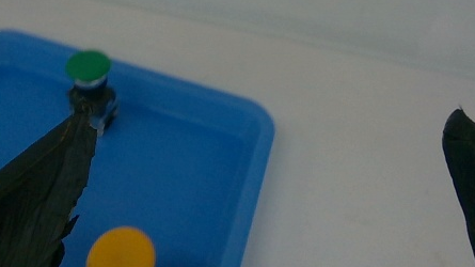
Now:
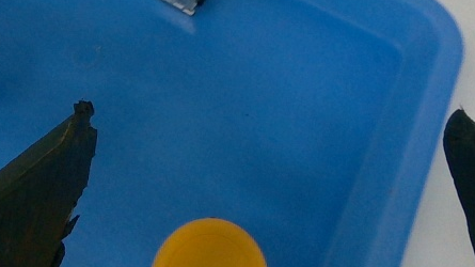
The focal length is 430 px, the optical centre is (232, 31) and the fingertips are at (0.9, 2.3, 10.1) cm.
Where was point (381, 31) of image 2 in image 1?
[229, 128]
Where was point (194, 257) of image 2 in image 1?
[111, 249]
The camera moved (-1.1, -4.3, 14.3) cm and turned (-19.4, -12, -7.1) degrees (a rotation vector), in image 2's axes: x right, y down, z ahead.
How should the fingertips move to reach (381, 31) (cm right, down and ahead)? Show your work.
In image 1: (229, 128)
Lens distortion: small
With the camera's turn undone = (229, 128) rotated by (19.4, 12, 7.1) degrees = (317, -15)
Disparity in x = 317 - 381 = -64 px
Pixels from centre = 317 - 232 = 85 px
Depth = (focal length * move right - pixels from centre * move ahead) / disparity = (430 * (-1.1) - 85 * 14.3) / (-64) = (-473 - 1215.5) / (-64) = -1688.5 / (-64) = 26.4 cm
Right of the camera = (x - centre x) * depth / focal length = (381 - 232) * 26.4 / 430 = 9.1 cm
Down from the camera = (y - centre y) * depth / focal length = (31 - 31) * 26.4 / 430 = 0.0 cm
Offset = (right, down, depth) - fingertips = (9.1, 0.0, 26.4) - (0.9, 2.3, 10.1) = (8.2, -2.3, 16.3) cm
Between the fingers? no
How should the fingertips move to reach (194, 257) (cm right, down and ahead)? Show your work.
In image 1: (111, 249)
Lens distortion: small
With the camera's turn undone = (111, 249) rotated by (19.4, 12, 7.1) degrees = (197, 74)
Disparity in y = 74 - 257 = -183 px
Pixels from centre = 74 - 31 = 43 px
Depth = (focal length * move down - pixels from centre * move ahead) / disparity = (430 * (-4.3) - 43 * 14.3) / (-183) = (-1849 - 614.9) / (-183) = -2463.9 / (-183) = 13.5 cm
Right of the camera = (x - centre x) * depth / focal length = (194 - 232) * 13.5 / 430 = -1.2 cm
Down from the camera = (y - centre y) * depth / focal length = (257 - 31) * 13.5 / 430 = 7.1 cm
Offset = (right, down, depth) - fingertips = (-1.2, 7.1, 13.5) - (0.9, 2.3, 10.1) = (-2.1, 4.8, 3.4) cm
Between the fingers? no
